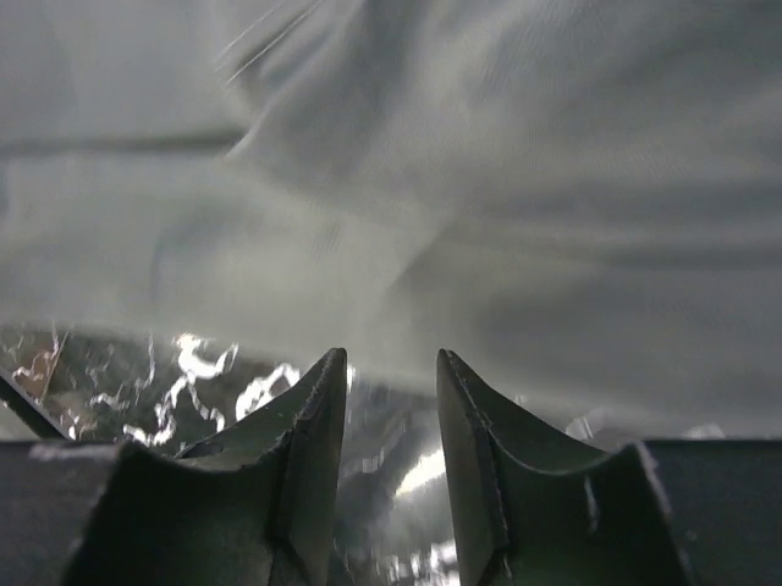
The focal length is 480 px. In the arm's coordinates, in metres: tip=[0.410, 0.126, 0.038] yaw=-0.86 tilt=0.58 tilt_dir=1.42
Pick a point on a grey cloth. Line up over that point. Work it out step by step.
Grey cloth: at (528, 186)
Going straight down, the gripper lands at: (430, 310)
Gap right in the picture: about 0.031 m
Gap up in the picture: about 0.050 m
Picture right, in the arm's axes = (cos(yaw), sin(yaw)) = (cos(-0.86), sin(-0.86)) = (0.652, -0.758)
Picture up, in the arm's axes = (-sin(yaw), cos(yaw)) = (0.758, 0.652)
Move = gap right * picture right + gap up * picture up = 0.031 * (0.652, -0.758) + 0.050 * (0.758, 0.652) = (0.058, 0.009) m
Target = tip + move = (0.410, 0.126) + (0.058, 0.009) = (0.468, 0.135) m
Length of the move = sqrt(0.058^2 + 0.009^2) = 0.059 m
Lined up to begin with (within 0.02 m)? 0.059 >= 0.02, so no
